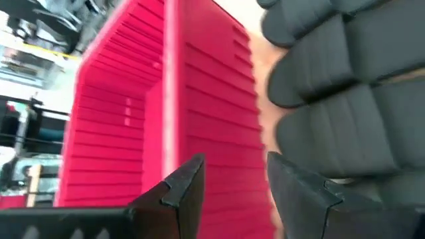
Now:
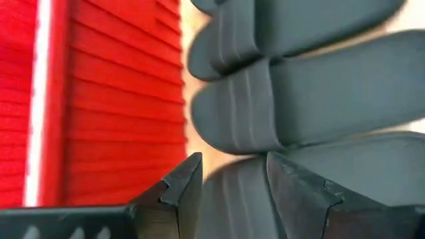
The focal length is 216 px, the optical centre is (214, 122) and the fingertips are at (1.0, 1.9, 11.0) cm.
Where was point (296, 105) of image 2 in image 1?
[402, 127]
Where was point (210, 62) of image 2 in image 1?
[294, 90]
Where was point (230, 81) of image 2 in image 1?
[322, 106]
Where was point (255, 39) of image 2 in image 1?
[350, 65]
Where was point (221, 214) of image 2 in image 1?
out of view
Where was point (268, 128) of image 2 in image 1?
[380, 150]
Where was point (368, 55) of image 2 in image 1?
out of view
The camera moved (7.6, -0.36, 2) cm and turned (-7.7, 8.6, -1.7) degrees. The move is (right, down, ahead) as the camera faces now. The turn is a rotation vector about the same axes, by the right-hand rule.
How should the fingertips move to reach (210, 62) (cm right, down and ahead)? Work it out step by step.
Same point in image 1: (294, 90)
Lens distortion: small
Corrected for the turn = (294, 90) rotated by (7.7, -8.6, 1.7) degrees = (262, 63)
Disparity in x = 262 - 210 = 52 px
Pixels from centre = 262 - 214 = 48 px
Depth = (focal length * move right - pixels from centre * move ahead) / disparity = (216 * 7.6 - 48 * 2) / 52 = (1641.6 - 96) / 52 = 1545.6 / 52 = 29.7 cm
Right of the camera = (x - centre x) * depth / focal length = (210 - 214) * 29.7 / 216 = -0.5 cm
Down from the camera = (y - centre y) * depth / focal length = (62 - 122) * 29.7 / 216 = -8.2 cm
From the fingertips = (right, down, depth) - fingertips = (-0.5, -8.2, 29.7) - (1.0, 1.9, 11.0) = (-1.5, -10.1, 18.7) cm
Is that point where the fingertips would close? no
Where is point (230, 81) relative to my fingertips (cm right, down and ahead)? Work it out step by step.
Same point in image 1: (322, 106)
Lens distortion: small
Corrected for the turn = (322, 106) rotated by (7.7, -8.6, 1.7) degrees = (286, 81)
Disparity in x = 286 - 230 = 56 px
Pixels from centre = 286 - 214 = 72 px
Depth = (focal length * move right - pixels from centre * move ahead) / disparity = (216 * 7.6 - 72 * 2) / 56 = (1641.6 - 144) / 56 = 1497.6 / 56 = 26.7 cm
Right of the camera = (x - centre x) * depth / focal length = (230 - 214) * 26.7 / 216 = 2.0 cm
Down from the camera = (y - centre y) * depth / focal length = (81 - 122) * 26.7 / 216 = -5.1 cm
From the fingertips = (right, down, depth) - fingertips = (2.0, -5.1, 26.7) - (1.0, 1.9, 11.0) = (1.0, -7.0, 15.7) cm
Is that point where the fingertips would close? no
